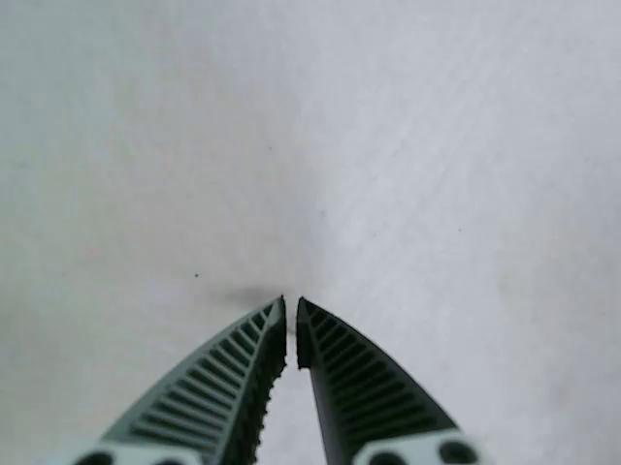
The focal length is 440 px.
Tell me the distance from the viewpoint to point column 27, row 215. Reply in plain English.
The camera is separated from point column 27, row 215 by 4.7 inches.
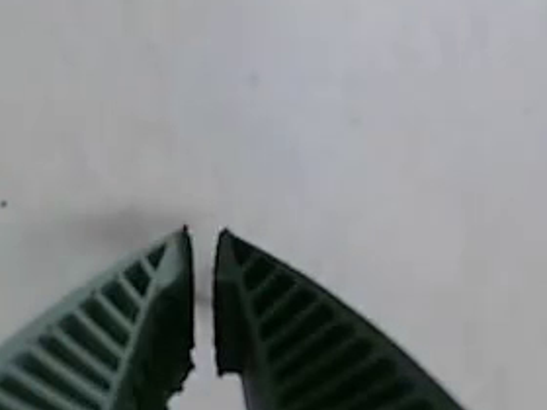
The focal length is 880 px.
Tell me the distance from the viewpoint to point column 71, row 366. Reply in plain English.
The camera is separated from point column 71, row 366 by 3.9 inches.
